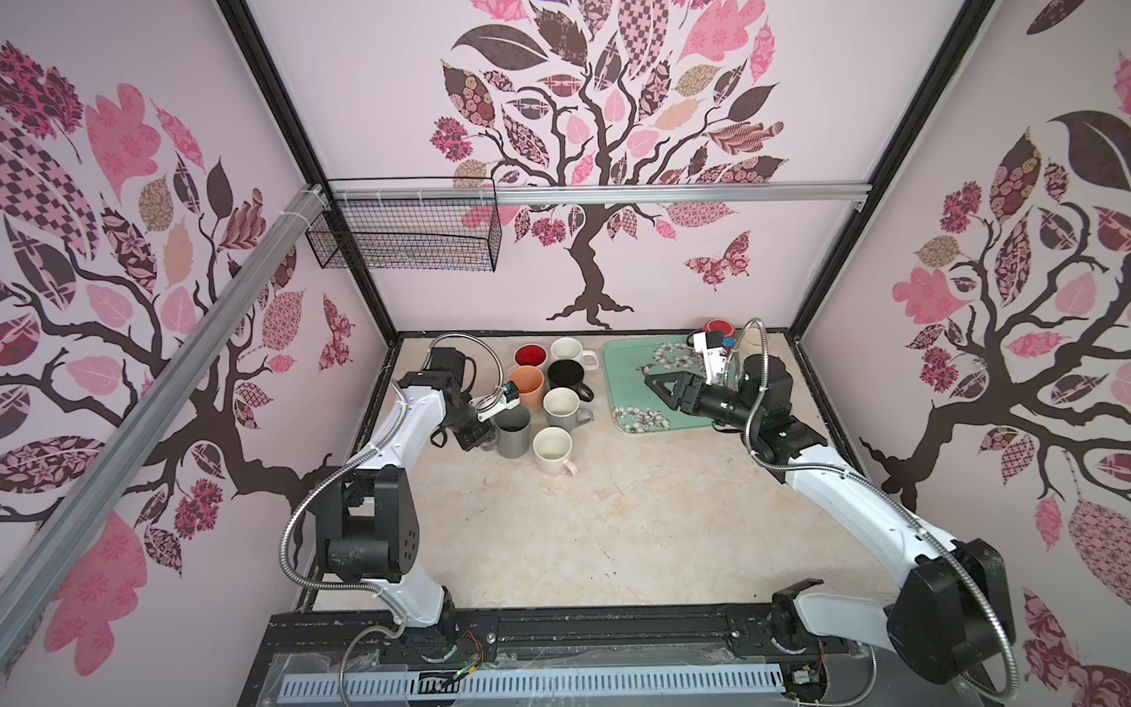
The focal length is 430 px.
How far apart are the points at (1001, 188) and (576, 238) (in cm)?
77.9
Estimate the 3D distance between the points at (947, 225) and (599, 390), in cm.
76.5
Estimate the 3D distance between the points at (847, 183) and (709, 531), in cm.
83.9
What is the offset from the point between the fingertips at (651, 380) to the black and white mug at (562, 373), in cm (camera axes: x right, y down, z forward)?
-16.8, -1.1, 25.0
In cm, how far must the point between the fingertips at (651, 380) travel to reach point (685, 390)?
9.4
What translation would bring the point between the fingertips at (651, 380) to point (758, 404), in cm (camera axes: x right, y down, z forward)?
12.4, 3.1, -16.2
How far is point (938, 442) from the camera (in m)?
0.805
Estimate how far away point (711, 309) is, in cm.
123.2
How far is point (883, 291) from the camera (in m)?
0.919
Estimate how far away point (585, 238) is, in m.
1.058
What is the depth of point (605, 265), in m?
1.119
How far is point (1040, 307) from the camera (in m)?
0.626
